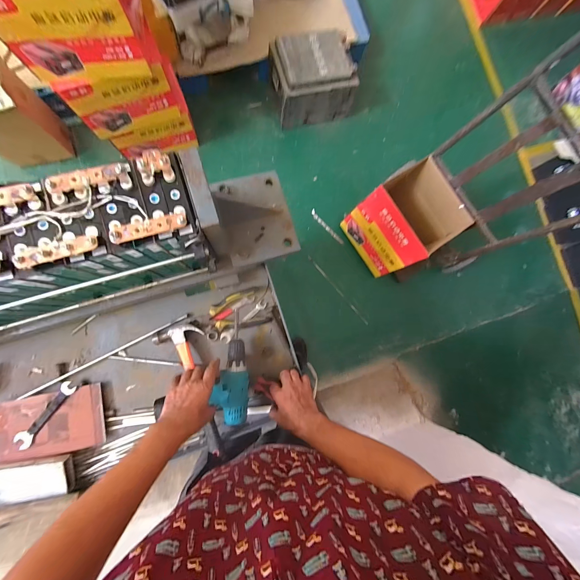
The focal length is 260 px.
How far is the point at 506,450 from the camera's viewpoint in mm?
1597

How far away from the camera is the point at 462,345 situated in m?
1.55

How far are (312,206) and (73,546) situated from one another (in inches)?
55.68

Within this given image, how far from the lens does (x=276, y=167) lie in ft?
4.63

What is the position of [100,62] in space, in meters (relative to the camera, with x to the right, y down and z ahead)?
(-0.608, -0.729, 0.838)

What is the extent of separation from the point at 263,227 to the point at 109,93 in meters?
0.89

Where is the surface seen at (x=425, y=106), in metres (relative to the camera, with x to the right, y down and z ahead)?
(0.804, -1.090, 1.555)

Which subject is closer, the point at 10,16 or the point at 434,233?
the point at 10,16

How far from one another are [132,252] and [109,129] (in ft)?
3.41

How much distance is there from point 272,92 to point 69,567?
1.79 m

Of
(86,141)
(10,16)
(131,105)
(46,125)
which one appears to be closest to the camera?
(10,16)

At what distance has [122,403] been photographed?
62.6 cm

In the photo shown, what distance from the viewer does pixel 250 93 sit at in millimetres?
1440

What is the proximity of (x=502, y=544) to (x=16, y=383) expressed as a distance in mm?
904

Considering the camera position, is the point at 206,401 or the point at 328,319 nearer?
the point at 206,401

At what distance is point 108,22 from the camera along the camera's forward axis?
732 mm

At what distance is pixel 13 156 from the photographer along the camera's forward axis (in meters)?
1.22

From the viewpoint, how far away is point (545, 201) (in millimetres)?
1488

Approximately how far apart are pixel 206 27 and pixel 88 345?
146.7cm

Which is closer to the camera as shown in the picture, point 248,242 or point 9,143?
point 248,242

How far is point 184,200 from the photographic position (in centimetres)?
40.2

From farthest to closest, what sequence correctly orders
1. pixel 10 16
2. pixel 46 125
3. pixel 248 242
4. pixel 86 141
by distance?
1. pixel 86 141
2. pixel 46 125
3. pixel 10 16
4. pixel 248 242

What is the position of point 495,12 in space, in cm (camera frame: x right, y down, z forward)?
(116.6, -157.7, 148.4)
